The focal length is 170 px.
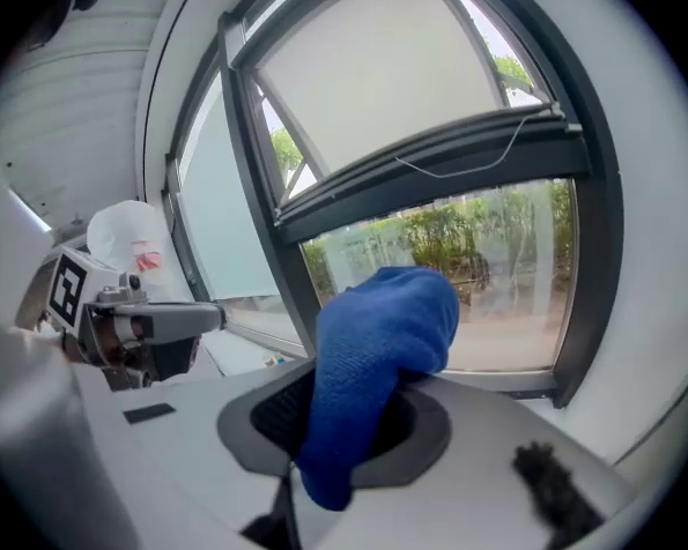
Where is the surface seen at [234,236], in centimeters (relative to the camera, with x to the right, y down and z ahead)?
(-70.2, -24.7, 98.9)

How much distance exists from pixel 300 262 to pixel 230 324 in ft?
5.426

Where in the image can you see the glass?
(465,276)

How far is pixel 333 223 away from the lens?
0.479m

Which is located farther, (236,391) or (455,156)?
(455,156)

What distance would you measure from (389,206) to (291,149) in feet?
1.953

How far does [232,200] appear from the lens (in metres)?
0.871

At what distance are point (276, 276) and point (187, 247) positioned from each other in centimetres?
187.2

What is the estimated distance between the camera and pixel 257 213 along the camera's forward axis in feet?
1.851

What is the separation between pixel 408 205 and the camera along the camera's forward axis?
361 mm

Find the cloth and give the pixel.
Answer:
(378, 357)

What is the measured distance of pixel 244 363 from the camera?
105.1cm

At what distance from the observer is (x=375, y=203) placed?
0.396 metres

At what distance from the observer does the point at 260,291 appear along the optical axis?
3.424 feet

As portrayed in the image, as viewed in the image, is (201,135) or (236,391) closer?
(236,391)

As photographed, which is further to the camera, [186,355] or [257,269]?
[257,269]

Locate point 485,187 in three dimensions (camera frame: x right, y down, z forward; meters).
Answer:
(0.279, -0.171, 0.269)

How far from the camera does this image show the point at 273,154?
1.878 feet

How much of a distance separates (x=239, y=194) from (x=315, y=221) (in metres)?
0.635
